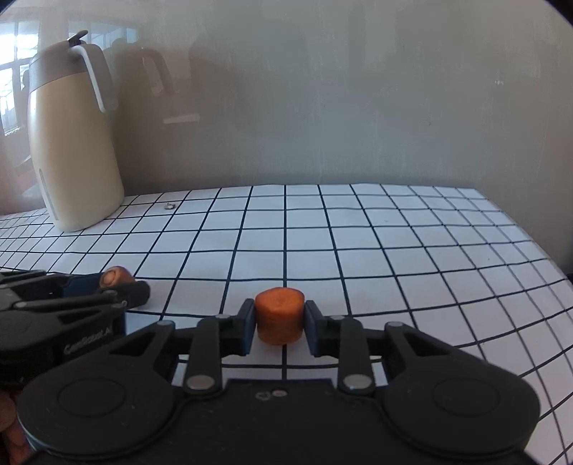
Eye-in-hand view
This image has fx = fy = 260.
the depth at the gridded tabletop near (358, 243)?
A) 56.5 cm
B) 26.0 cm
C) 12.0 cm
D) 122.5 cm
B
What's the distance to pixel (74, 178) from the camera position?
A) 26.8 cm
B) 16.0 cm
A
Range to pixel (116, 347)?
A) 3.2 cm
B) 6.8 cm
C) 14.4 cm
B
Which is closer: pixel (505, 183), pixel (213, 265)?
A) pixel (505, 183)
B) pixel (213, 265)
B
